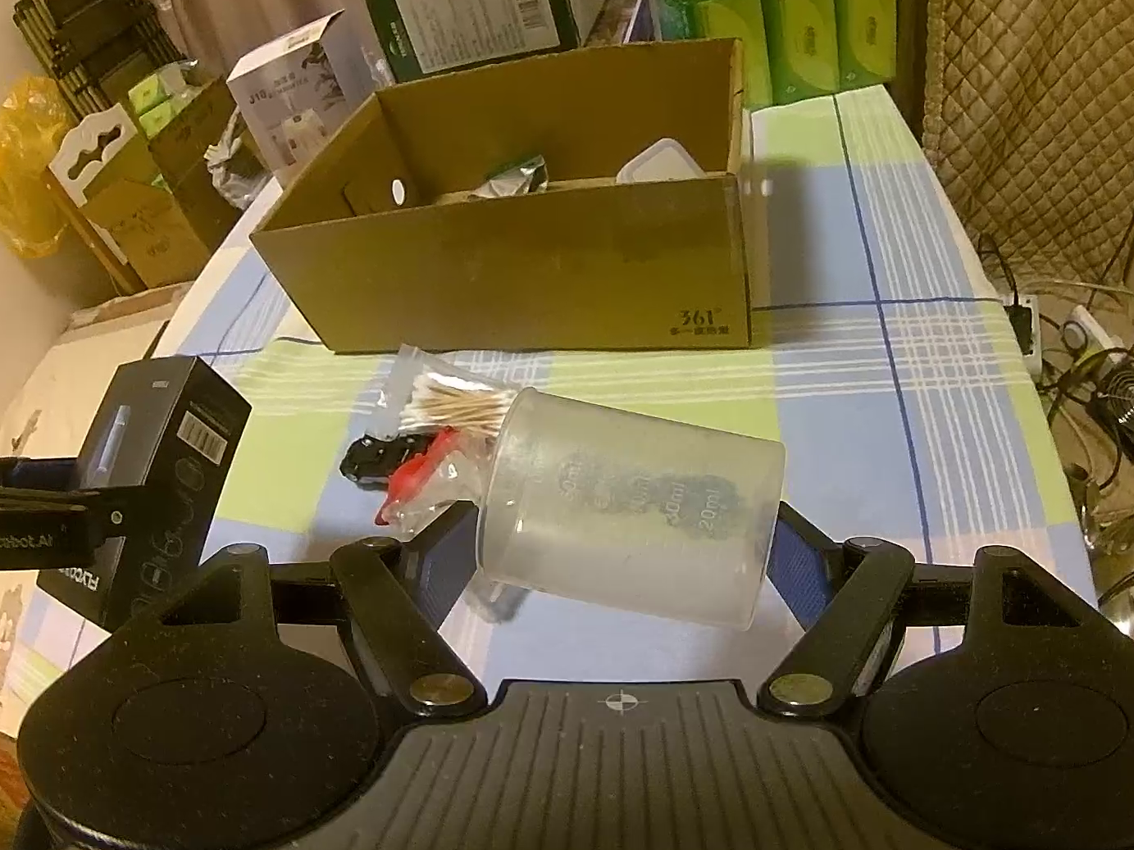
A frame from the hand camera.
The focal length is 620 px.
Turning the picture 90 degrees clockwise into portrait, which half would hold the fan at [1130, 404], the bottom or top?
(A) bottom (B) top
(A)
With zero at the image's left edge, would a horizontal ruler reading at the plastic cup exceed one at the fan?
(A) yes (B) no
(B)
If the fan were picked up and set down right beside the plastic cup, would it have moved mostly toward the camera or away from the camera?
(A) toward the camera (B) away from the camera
(A)
